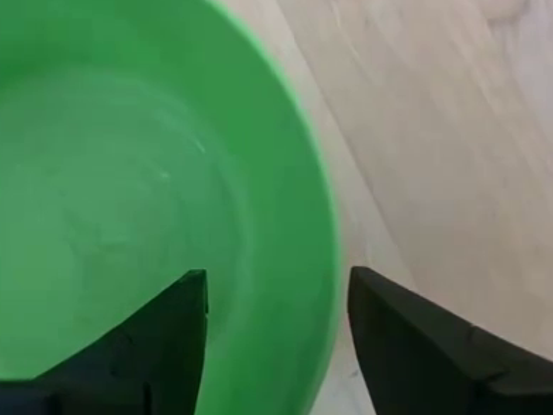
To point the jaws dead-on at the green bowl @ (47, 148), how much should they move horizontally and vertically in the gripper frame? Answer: left by 0.063 m, then up by 0.026 m
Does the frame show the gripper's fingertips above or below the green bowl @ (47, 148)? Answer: below
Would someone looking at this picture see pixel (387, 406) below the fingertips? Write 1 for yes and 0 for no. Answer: 1
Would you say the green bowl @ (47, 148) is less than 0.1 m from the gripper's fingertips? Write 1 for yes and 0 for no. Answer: 1
